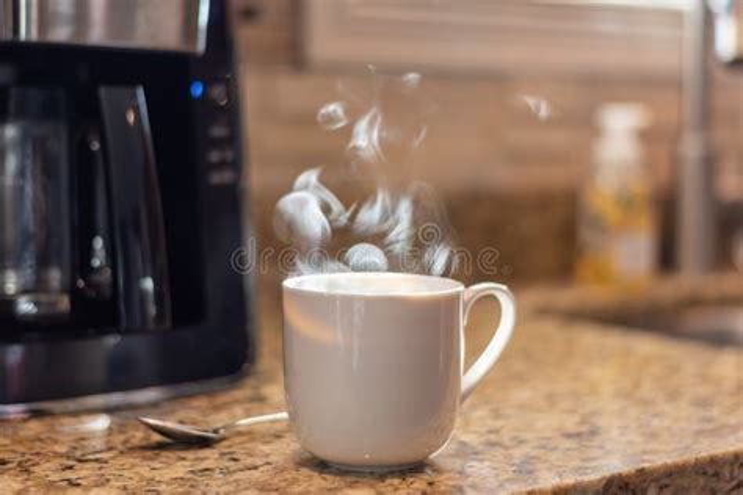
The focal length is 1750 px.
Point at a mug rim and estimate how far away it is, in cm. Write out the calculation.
Location: (364, 274)
Opposite edges: (281, 284), (463, 285)
Size in pixels = sqrt((463 - 281)^2 + (285 - 284)^2) = 182 px
Real size: about 9.6 cm
Depth = focal length * real size / size in pixels = 1750 * 9.6 / 182 = 92.3 cm
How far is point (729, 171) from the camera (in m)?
1.866
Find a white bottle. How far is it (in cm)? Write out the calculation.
Location: (618, 202)
Opposite edges: (615, 282), (623, 104)
Size in pixels = sqrt((623 - 615)^2 + (282 - 104)^2) = 178 px
Real size: about 16.6 cm
Depth = focal length * real size / size in pixels = 1750 * 16.6 / 178 = 163.2 cm
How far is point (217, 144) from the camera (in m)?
1.096
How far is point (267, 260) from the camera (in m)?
1.422
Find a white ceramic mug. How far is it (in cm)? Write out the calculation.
Location: (381, 364)
Opposite edges: (289, 415), (508, 290)
Size in pixels = sqrt((508 - 289)^2 + (415 - 290)^2) = 252 px
Real size: about 13.0 cm
Depth = focal length * real size / size in pixels = 1750 * 13.0 / 252 = 90.3 cm
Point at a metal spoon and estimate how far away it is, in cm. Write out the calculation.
Location: (206, 434)
Opposite edges: (140, 422), (287, 419)
Size in pixels = sqrt((287 - 140)^2 + (422 - 419)^2) = 147 px
Real size: about 8.0 cm
Depth = focal length * real size / size in pixels = 1750 * 8.0 / 147 = 95.2 cm
